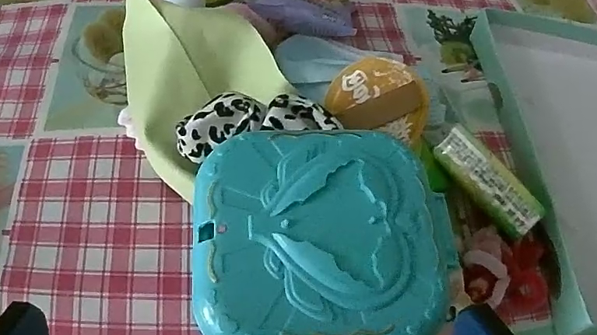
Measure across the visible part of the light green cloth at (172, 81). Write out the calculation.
True size: about 8.1 cm
Edge pixels: (130, 124), (240, 15)
Size in the image = sqrt((240 - 130)^2 + (124 - 15)^2) = 155 px
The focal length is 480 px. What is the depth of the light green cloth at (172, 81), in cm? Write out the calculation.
Depth = focal length * true size / size in the image = 480 * 8.1 / 155 = 25.1 cm
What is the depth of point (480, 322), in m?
0.09
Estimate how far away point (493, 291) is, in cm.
20.0
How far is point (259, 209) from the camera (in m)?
0.15
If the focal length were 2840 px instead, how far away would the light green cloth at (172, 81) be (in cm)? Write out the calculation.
Depth = focal length * true size / size in the image = 2840 * 8.1 / 155 = 148.4 cm
